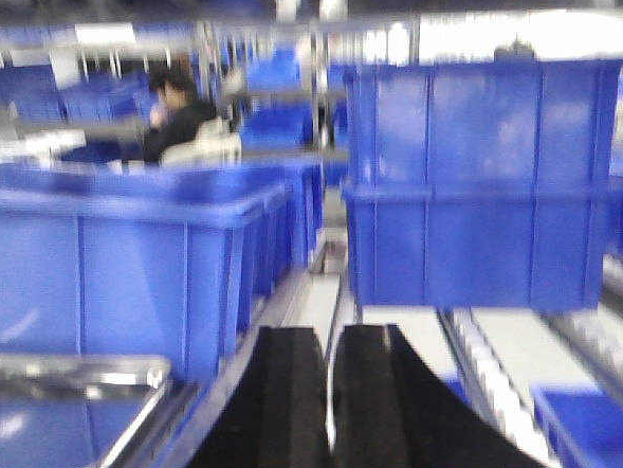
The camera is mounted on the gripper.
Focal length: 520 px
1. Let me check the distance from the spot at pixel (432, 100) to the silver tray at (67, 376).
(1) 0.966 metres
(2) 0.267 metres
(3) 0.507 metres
3
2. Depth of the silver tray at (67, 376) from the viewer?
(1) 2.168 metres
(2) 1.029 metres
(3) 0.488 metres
3
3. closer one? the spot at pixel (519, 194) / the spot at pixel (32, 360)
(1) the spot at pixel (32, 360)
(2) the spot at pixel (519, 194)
1
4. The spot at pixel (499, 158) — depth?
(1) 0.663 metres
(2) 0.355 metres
1
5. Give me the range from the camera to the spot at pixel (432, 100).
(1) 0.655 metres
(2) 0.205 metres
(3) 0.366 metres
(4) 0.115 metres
1
